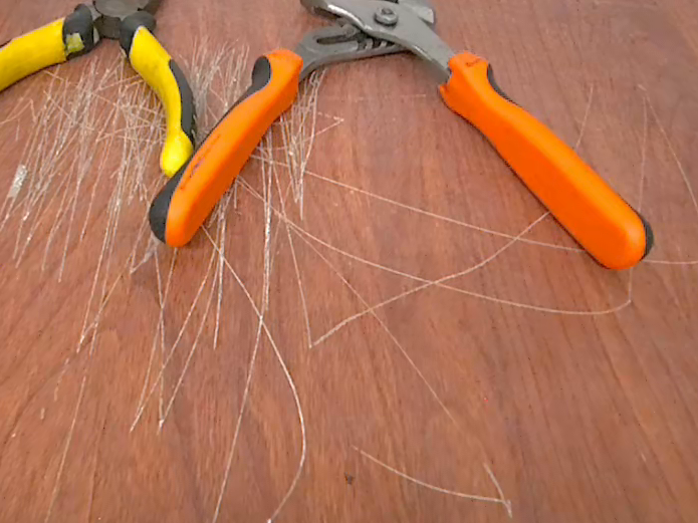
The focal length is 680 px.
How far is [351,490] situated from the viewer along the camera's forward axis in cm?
18.7

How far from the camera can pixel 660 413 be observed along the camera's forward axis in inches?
9.05

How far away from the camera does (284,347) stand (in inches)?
8.35

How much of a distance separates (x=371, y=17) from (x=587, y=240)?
0.465 ft

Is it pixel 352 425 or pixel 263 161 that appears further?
pixel 263 161

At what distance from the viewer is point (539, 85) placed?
13.15 inches

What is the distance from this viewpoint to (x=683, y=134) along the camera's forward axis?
13.03 inches

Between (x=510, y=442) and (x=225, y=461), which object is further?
(x=510, y=442)

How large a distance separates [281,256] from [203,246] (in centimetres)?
2.7

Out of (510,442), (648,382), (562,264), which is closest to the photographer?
(510,442)

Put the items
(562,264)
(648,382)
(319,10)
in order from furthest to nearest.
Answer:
(319,10)
(562,264)
(648,382)

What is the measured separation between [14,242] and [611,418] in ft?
0.66

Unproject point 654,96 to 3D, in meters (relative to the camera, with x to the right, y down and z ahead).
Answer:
(0.136, -0.070, 0.344)

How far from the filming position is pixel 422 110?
0.997ft

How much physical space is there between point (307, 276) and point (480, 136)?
110mm

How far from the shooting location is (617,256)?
0.26m

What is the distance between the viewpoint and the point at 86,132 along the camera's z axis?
0.837 feet

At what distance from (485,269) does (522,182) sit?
51 mm

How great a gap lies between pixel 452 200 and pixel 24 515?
183 millimetres

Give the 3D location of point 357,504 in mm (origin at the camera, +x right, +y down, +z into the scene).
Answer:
(1, 63, 185)

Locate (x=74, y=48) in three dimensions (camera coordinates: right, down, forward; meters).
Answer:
(-0.120, -0.086, 0.282)

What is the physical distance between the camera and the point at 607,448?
216 mm
